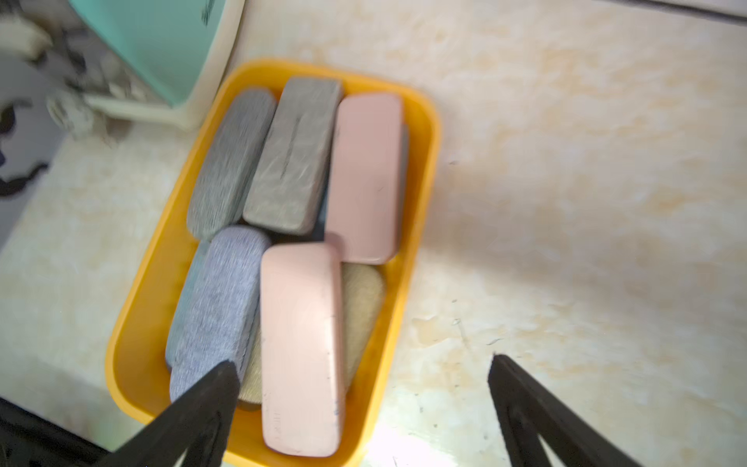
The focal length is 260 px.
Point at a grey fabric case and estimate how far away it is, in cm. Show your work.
Position in the image: (224, 179)
Opposite edges: (205, 240), (254, 88)
Apparent size = √((254 - 205)² + (240 - 88)²) = 160 px
Real size ≈ 15.9 cm
Distance = focal length · real size / apparent size = 260 · 15.9 / 160 = 25.8 cm
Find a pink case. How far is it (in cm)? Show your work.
Position in the image: (362, 227)
Opposite edges: (359, 262), (374, 93)
Apparent size = √((374 - 359)² + (262 - 93)²) = 170 px
Real size ≈ 16.6 cm
Distance = focal length · real size / apparent size = 260 · 16.6 / 170 = 25.4 cm
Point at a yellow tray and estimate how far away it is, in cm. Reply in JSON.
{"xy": [136, 364], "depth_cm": 24.4}
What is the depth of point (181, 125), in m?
0.34
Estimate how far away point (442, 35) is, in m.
0.38
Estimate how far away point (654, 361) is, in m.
0.27
